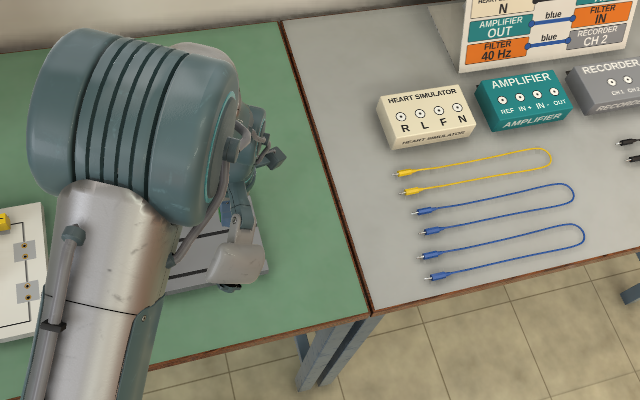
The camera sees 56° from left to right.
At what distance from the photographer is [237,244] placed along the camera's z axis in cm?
76.8

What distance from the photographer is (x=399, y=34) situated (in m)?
1.319

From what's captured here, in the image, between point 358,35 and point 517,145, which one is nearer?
point 517,145

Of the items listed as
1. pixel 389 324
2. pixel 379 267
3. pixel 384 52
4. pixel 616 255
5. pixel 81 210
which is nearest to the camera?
pixel 81 210

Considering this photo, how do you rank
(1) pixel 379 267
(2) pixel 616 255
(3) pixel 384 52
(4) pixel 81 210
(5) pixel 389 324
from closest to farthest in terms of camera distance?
(4) pixel 81 210
(1) pixel 379 267
(2) pixel 616 255
(3) pixel 384 52
(5) pixel 389 324

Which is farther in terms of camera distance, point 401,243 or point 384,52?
point 384,52

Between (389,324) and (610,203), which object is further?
(389,324)

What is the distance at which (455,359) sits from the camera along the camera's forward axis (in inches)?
71.26

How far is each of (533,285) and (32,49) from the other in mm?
1575

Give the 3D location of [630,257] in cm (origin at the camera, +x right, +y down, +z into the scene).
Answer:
(105.0, 19.4, 204.8)

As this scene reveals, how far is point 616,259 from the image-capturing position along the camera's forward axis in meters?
2.038

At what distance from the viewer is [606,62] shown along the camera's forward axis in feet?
4.259

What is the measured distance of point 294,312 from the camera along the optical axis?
100.7 centimetres

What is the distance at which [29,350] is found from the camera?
92.6 cm

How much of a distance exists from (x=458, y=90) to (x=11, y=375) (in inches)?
36.70

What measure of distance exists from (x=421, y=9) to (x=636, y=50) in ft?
1.661

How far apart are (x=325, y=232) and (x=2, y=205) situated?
55.2cm

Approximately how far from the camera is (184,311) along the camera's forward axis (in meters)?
0.984

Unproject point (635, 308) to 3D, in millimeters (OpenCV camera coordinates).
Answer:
(1023, 352, 1964)

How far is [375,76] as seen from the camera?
4.124 ft

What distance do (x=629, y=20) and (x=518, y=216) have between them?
56.4 cm

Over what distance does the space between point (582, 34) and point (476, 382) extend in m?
1.018

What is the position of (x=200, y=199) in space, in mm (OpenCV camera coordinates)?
(-69, 0, 351)
